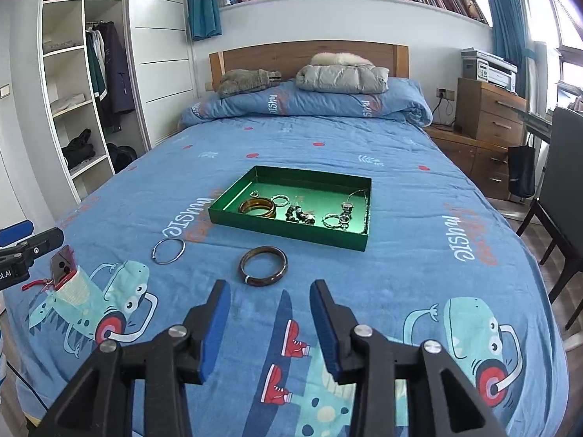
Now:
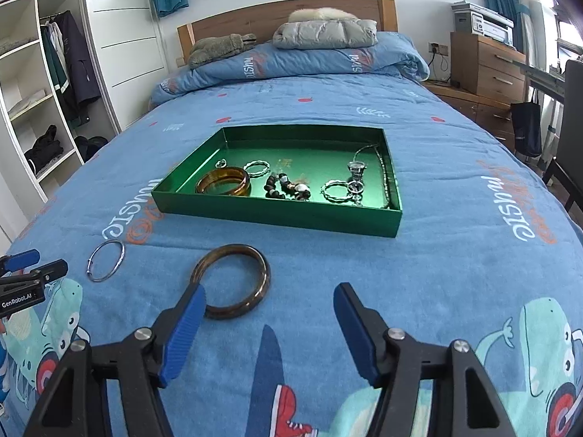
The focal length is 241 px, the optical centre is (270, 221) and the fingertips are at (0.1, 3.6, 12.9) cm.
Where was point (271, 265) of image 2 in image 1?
[288, 260]
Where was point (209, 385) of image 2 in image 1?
[249, 320]
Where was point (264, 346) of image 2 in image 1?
[282, 301]
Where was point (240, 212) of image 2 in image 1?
[269, 228]
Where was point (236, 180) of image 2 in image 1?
[265, 207]
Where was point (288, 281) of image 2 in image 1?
[297, 269]
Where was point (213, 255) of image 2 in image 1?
[253, 252]
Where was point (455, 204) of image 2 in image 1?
[413, 234]
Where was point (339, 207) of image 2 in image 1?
[332, 231]
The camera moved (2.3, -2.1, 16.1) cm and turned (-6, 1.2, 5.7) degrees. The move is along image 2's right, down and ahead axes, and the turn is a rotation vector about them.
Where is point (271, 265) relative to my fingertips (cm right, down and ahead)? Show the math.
In image 1: (288, 260)
Lens distortion: small
Without the rotation = (288, 260) rotated by (6, -1.2, -5.7) degrees = (285, 233)
Shift in y = 233 - 265 = -32 px
Pixels from centre = 233 - 221 = 12 px
Depth = (focal length × move down - pixels from centre × move ahead) / shift = (241 × (-2.1) - 12 × 16.1) / (-32) = (-506.1 - 193.2) / (-32) = -699.3 / (-32) = 21.9 cm
Right of the camera = (x - centre x) × depth / focal length = (271 - 270) × 21.9 / 241 = 0.1 cm
Down from the camera = (y - centre y) × depth / focal length = (265 - 221) × 21.9 / 241 = 4.0 cm
From the fingertips = (right, down, depth) - fingertips = (0.1, 4.0, 21.9) - (0.1, 3.6, 12.9) = (0.0, 0.4, 9.0) cm
Between the fingers? no
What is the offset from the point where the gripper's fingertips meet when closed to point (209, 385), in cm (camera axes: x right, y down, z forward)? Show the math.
In image 1: (249, 320)
Lens distortion: too large to triangulate
Depth by eye ≈ 14.5 cm
Right of the camera ≈ -4.5 cm
Down from the camera ≈ 12.2 cm
From the fingertips = (right, down, depth) - fingertips = (-4.5, 12.2, 14.5) - (0.1, 3.6, 12.9) = (-4.6, 8.6, 1.6) cm
Between the fingers? no
